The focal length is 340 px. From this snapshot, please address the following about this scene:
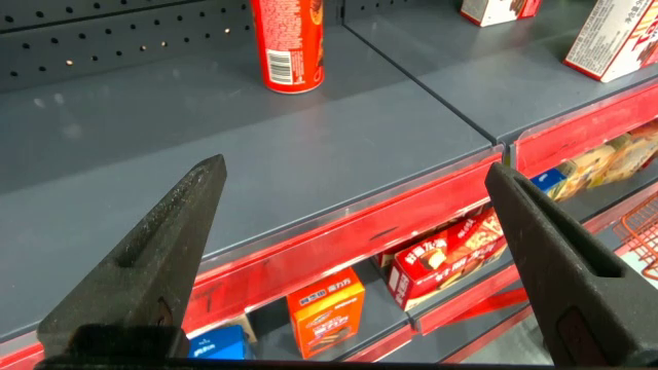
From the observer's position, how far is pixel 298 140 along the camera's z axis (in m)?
0.30

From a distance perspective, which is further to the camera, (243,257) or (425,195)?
(425,195)

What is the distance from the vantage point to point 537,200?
103 millimetres

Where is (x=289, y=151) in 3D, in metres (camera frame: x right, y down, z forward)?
(-0.032, -0.032, 0.291)

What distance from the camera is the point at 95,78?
1.212 feet

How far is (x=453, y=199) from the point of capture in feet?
0.95

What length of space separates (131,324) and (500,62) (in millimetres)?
444

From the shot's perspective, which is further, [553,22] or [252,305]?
[553,22]

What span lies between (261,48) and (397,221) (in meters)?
0.20

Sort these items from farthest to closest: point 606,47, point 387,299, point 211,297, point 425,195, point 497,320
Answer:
point 497,320 → point 387,299 → point 606,47 → point 425,195 → point 211,297

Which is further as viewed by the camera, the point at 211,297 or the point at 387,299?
the point at 387,299

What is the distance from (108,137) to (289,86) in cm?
17.1

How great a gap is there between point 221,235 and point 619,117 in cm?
41.1

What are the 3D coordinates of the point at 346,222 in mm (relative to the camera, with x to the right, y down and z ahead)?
(15, 25, 251)

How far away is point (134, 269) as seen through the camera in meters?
0.08

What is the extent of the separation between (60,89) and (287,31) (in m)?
0.25

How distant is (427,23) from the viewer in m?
0.47

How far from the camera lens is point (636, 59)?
1.195 ft

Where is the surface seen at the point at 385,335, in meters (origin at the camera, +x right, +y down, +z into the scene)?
(0.102, 0.260, 0.602)

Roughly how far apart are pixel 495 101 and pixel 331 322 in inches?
14.18

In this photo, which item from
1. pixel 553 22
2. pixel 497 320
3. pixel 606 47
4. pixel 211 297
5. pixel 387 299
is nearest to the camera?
pixel 211 297

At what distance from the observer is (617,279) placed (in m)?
0.08

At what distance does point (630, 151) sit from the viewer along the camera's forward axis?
29.56 inches
